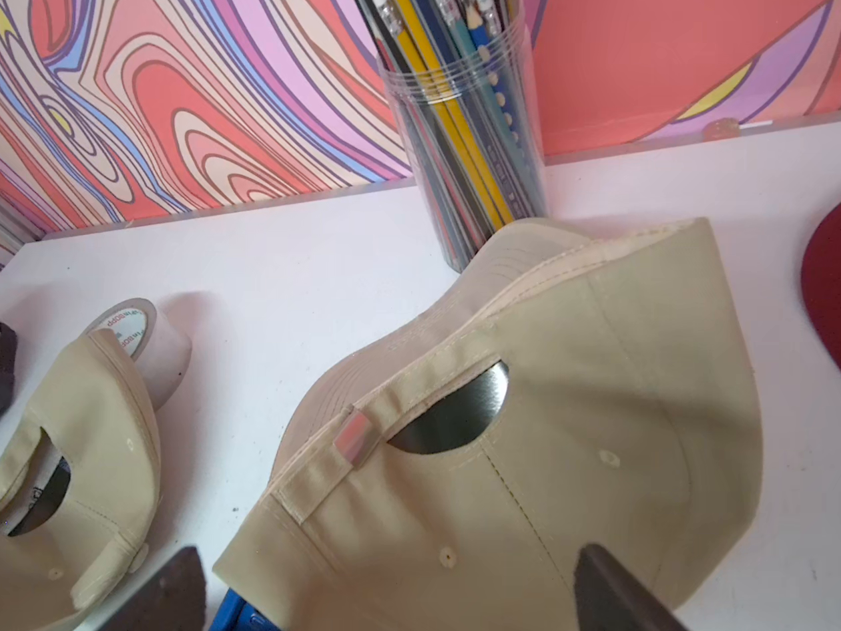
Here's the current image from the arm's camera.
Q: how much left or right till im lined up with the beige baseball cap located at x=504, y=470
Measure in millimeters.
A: Right 55 mm
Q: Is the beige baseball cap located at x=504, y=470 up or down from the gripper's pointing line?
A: Down
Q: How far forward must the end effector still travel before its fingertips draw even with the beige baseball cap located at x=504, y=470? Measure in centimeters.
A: About 11.0 cm
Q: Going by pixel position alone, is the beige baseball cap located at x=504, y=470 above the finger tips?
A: Yes
